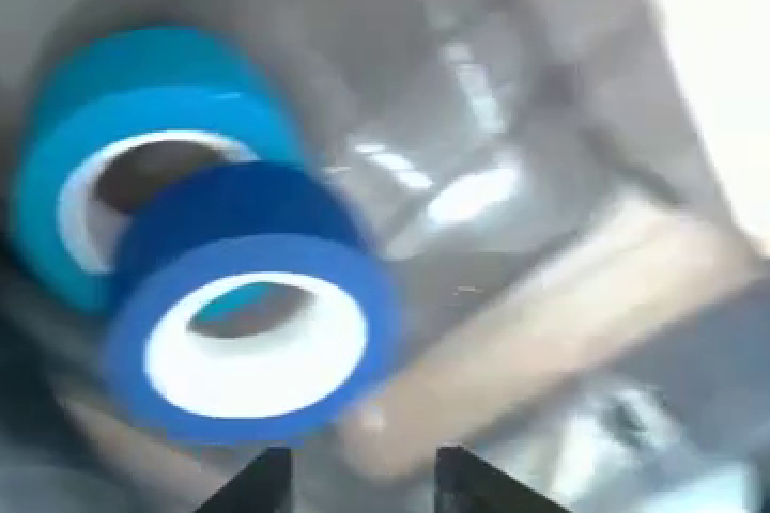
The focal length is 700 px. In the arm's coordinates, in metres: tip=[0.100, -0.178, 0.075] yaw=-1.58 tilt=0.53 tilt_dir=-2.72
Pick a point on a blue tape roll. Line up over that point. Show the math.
Blue tape roll: at (249, 225)
Spot straight below the gripper: (258, 159)
Gap right in the picture ~ -0.010 m
Gap up in the picture ~ 0.020 m (as if seen from straight overhead; perspective puts the point's pixel below the landing spot)
Picture right, in the arm's axes = (cos(yaw), sin(yaw)) = (cos(-1.58), sin(-1.58)) = (-0.009, -1.000)
Picture up, in the arm's axes = (-sin(yaw), cos(yaw)) = (1.000, -0.009)
Move = gap right * picture right + gap up * picture up = -0.010 * (-0.009, -1.000) + 0.020 * (1.000, -0.009) = (0.020, 0.010) m
Goal = tip + move = (0.100, -0.178) + (0.020, 0.010) = (0.120, -0.168) m
Length of the move = sqrt(0.020**2 + 0.010**2) = 0.022 m
Lined up before the move (within 0.02 m)? 0.022 >= 0.02, so no
